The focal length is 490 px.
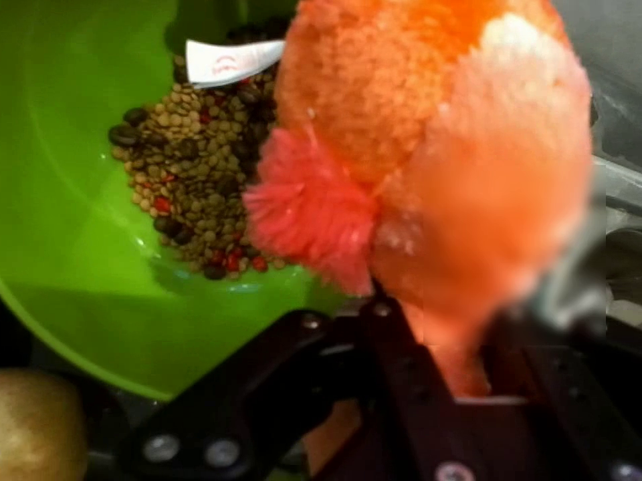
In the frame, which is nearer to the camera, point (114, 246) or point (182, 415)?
point (182, 415)

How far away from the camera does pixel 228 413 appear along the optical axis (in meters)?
0.090

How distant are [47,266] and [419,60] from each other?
152 mm

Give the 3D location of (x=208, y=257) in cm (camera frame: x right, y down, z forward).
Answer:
(-5.5, 0.8, 24.2)

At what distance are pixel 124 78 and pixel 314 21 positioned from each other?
13.6 centimetres

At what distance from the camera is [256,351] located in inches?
4.32

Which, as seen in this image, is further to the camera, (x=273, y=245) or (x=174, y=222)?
(x=174, y=222)

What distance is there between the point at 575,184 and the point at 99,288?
176 mm

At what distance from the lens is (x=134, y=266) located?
0.728ft

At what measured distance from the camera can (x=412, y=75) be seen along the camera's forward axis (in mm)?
106

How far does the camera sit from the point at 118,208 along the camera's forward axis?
0.227 metres

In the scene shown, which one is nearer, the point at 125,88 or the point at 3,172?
the point at 3,172

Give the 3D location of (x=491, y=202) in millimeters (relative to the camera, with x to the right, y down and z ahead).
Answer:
(38, -9, 109)

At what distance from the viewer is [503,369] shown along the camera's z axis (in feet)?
0.385

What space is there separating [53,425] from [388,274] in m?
0.170

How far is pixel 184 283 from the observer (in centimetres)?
23.5

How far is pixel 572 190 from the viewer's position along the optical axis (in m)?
0.108
